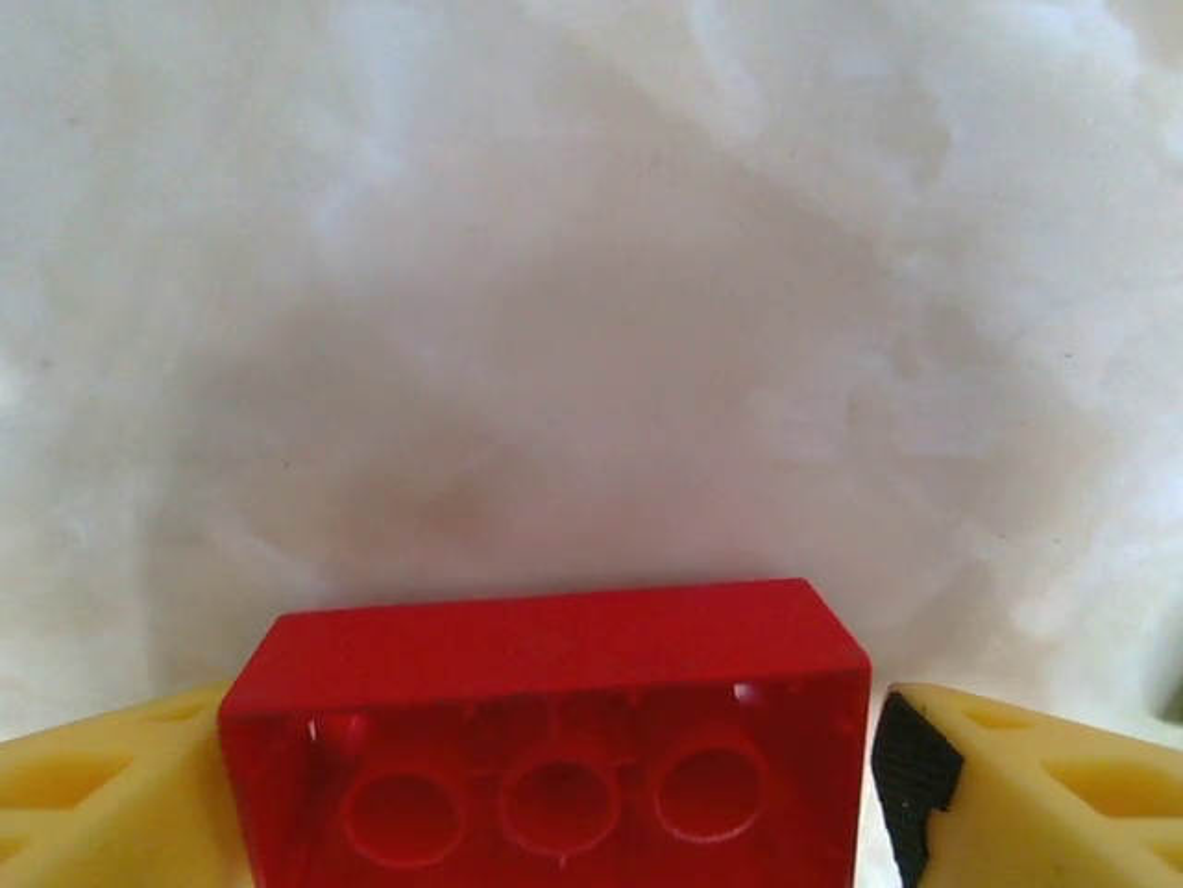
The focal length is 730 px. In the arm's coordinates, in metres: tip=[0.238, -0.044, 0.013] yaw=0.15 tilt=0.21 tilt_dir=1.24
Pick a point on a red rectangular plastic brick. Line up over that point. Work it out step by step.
Red rectangular plastic brick: pixel (625, 739)
Where the gripper would land: (585, 715)
Error right in the image ≈ 0.002 m
Error up in the image ≈ 0.009 m (measured in the arm's xy plane; from this camera angle, the point appears below the landing spot)
Image right, in the arm's axes = (cos(yaw), sin(yaw)) = (cos(0.15), sin(0.15)) = (0.989, 0.149)
Image up, in the arm's axes = (-sin(yaw), cos(yaw)) = (-0.149, 0.989)
Move = error right · image right + error up · image up = 0.002 · (0.989, 0.149) + 0.009 · (-0.149, 0.989) = (0.001, 0.009) m
New position = tip + move = (0.238, -0.044) + (0.001, 0.009) = (0.239, -0.035) m
Length of the move = √(0.001² + 0.009²) = 0.009 m
Lined up to begin with (within 0.02 m)? 0.009 < 0.02, so yes
